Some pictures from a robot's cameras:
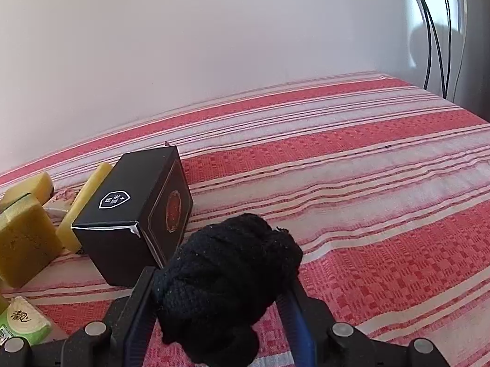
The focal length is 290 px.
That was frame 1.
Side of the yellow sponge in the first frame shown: left.
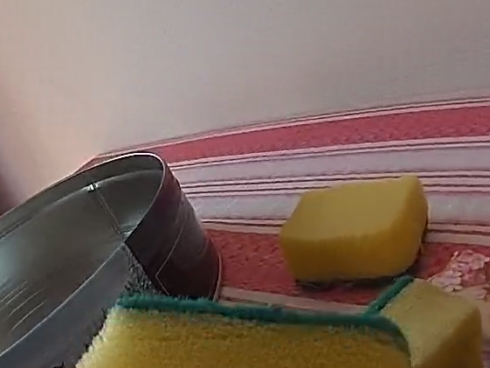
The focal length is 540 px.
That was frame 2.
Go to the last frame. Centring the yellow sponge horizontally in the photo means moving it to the left.
